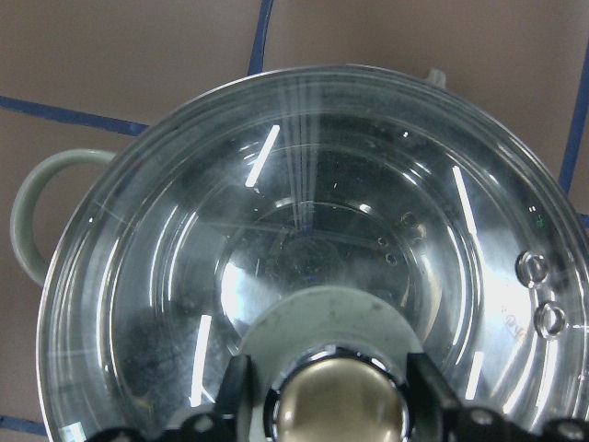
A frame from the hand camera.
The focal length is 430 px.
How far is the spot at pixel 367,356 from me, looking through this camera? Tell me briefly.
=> The camera sees the spot at pixel 367,356 at a depth of 13.1 centimetres.
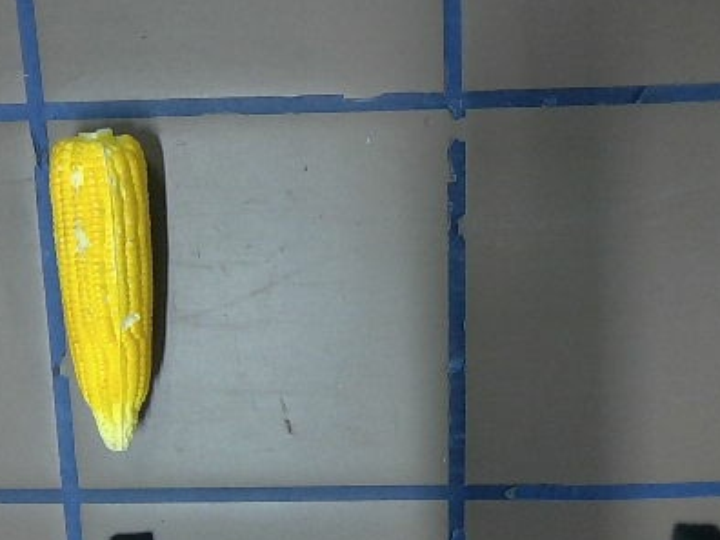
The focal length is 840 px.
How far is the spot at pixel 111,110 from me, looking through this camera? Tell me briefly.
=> The camera sees the spot at pixel 111,110 at a depth of 47.6 centimetres.
